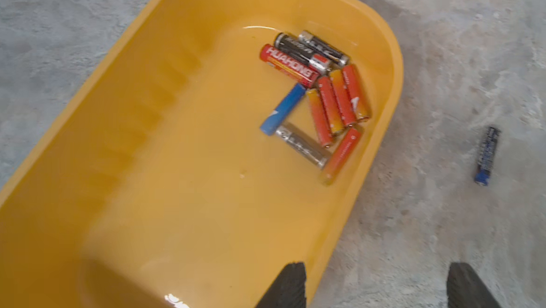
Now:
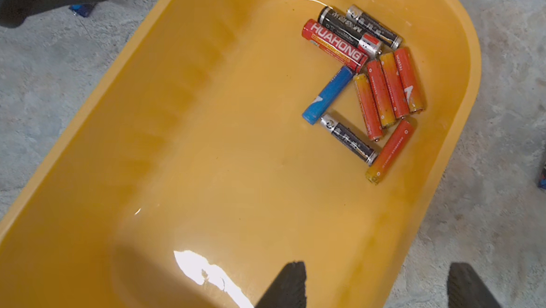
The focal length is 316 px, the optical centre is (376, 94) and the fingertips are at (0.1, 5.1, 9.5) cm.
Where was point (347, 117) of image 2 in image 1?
[301, 128]
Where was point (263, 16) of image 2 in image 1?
[225, 43]
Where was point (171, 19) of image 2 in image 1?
[137, 46]
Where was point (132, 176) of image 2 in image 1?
[100, 190]
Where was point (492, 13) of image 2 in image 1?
[428, 33]
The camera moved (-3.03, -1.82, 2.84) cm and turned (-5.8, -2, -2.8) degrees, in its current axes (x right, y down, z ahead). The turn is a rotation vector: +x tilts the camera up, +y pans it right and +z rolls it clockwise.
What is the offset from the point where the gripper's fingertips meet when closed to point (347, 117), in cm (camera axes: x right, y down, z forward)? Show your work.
Match in image 1: (301, 128)
Lens distortion: small
With the camera's turn undone = (301, 128) rotated by (5.8, 2, 2.8) degrees = (312, 92)
Parallax in x = 312 - 347 = -35 px
Pixels from centre = 312 - 376 = -64 px
Depth = (focal length · move right - pixels from centre · move ahead) / parallax = (316 · (-3.03) - (-64) · 2.84) / (-35) = (-957.48 - (-181.76)) / (-35) = -775.72 / (-35) = 22.2 cm
Right of the camera = (x - centre x) · depth / focal length = (347 - 376) · 22.2 / 316 = -2.0 cm
Down from the camera = (y - centre y) · depth / focal length = (117 - 94) · 22.2 / 316 = 1.6 cm
Offset = (right, down, depth) - fingertips = (-2.0, 1.6, 22.2) - (0.1, 5.1, 9.5) = (-2.1, -3.5, 12.7) cm
Would closing now pinch that exact spot? no
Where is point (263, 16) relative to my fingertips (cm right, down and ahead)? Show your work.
Match in image 1: (225, 43)
Lens distortion: small
With the camera's turn undone = (225, 43) rotated by (5.8, 2, 2.8) degrees = (239, 3)
Parallax in x = 239 - 263 = -24 px
Pixels from centre = 239 - 376 = -137 px
Depth = (focal length · move right - pixels from centre · move ahead) / parallax = (316 · (-3.03) - (-137) · 2.84) / (-24) = (-957.48 - (-389.08)) / (-24) = -568.4 / (-24) = 23.7 cm
Right of the camera ≈ -8.4 cm
Down from the camera ≈ -5.4 cm
Offset = (right, down, depth) - fingertips = (-8.4, -5.4, 23.7) - (0.1, 5.1, 9.5) = (-8.5, -10.5, 14.2) cm
Would closing now pinch that exact spot? no
